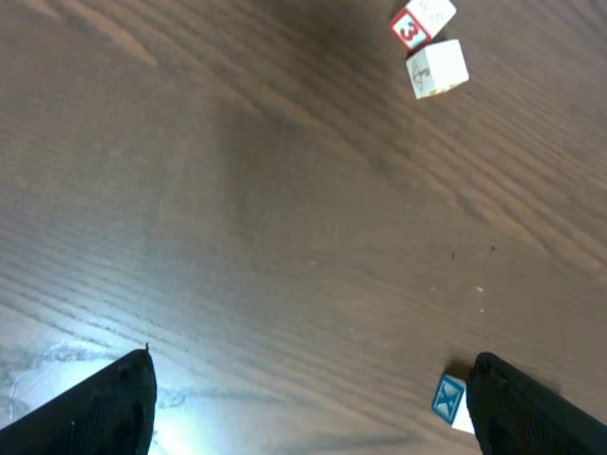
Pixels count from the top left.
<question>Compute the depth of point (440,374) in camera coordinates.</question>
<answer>12.7 inches, roughly.</answer>
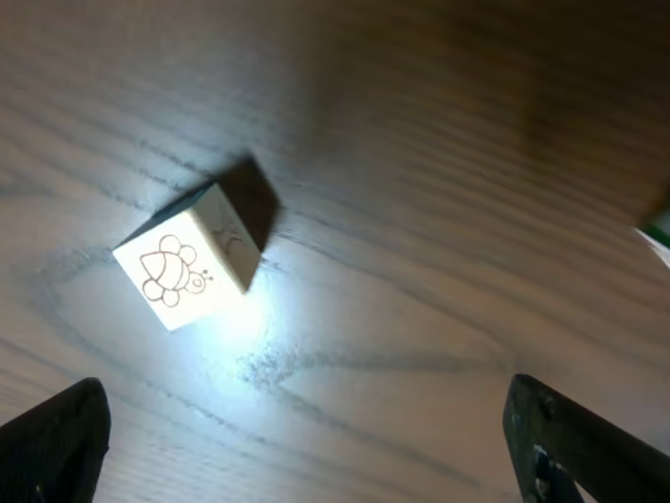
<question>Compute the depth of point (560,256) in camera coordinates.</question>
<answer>6.1 inches, roughly.</answer>
